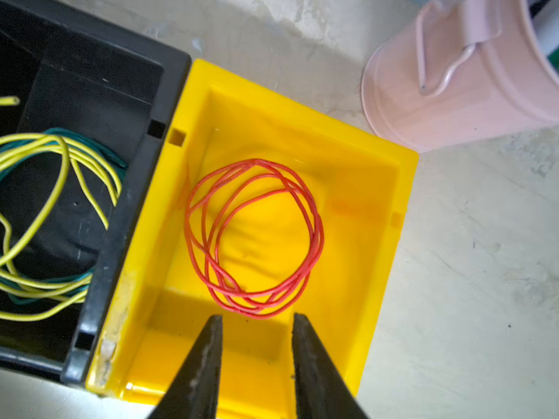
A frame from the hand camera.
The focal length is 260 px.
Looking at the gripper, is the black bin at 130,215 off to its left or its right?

left

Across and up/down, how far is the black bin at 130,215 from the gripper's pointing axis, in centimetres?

left: 5.4 and up: 2.7

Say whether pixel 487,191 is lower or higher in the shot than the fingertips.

higher

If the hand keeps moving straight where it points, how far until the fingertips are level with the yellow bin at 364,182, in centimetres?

7.4

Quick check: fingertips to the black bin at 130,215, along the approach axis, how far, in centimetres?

3.3

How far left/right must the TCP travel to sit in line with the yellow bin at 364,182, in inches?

right: 2.5

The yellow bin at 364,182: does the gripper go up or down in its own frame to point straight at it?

up

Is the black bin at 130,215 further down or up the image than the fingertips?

up

